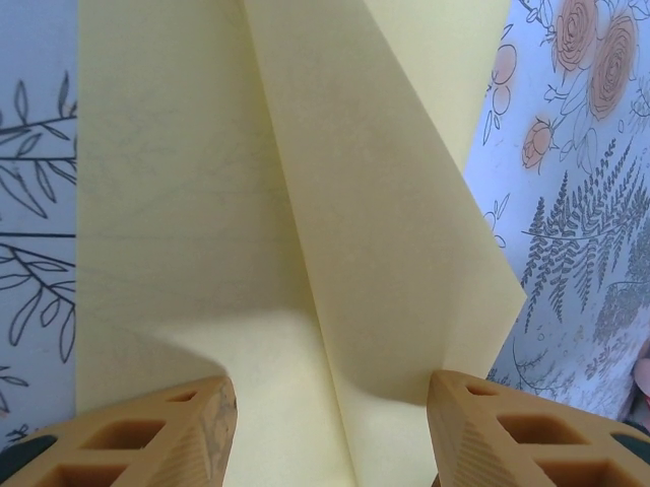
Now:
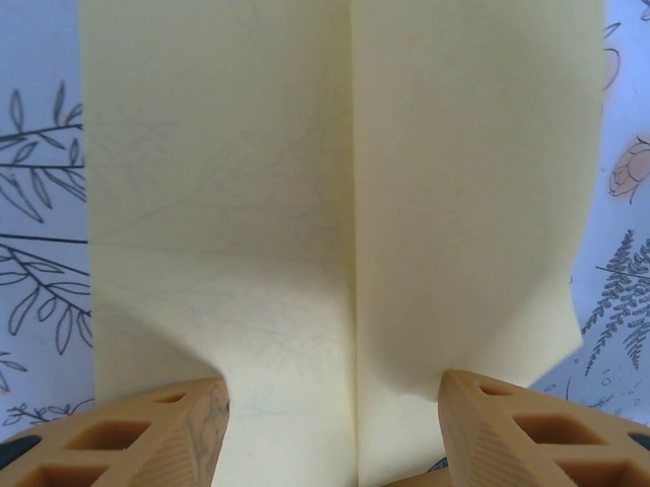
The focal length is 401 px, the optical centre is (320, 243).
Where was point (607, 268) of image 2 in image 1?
[530, 232]
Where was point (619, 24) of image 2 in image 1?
[512, 25]
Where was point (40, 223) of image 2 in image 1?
[44, 219]
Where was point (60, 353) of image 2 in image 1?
[64, 361]
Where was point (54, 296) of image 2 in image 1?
[57, 298]
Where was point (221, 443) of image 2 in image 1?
[228, 442]
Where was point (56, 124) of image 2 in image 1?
[60, 115]
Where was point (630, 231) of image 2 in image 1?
[541, 198]
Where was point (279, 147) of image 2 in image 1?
[265, 133]
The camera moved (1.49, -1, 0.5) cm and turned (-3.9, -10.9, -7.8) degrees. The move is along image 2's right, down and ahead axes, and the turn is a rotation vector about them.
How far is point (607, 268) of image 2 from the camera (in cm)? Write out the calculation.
Match in image 1: (530, 232)
Lens distortion: small
Without the rotation = (530, 232) rotated by (3.9, 10.9, 7.8) degrees = (641, 240)
Parallax in x = 641 - 607 = 34 px
Pixels from centre = 641 - 320 = 321 px
Depth = (focal length * move right - pixels from centre * move ahead) / parallax = (401 * 1.49 - 321 * 0.5) / 34 = (597.49 - 160.5) / 34 = 436.99 / 34 = 12.9 cm
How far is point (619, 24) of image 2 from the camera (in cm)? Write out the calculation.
Match in image 1: (512, 25)
Lens distortion: small
Without the rotation = (512, 25) rotated by (3.9, 10.9, 7.8) degrees = (664, -5)
Parallax in x = 664 - 619 = 45 px
Pixels from centre = 664 - 320 = 344 px
Depth = (focal length * move right - pixels from centre * move ahead) / parallax = (401 * 1.49 - 344 * 0.5) / 45 = (597.49 - 172) / 45 = 425.49 / 45 = 9.5 cm
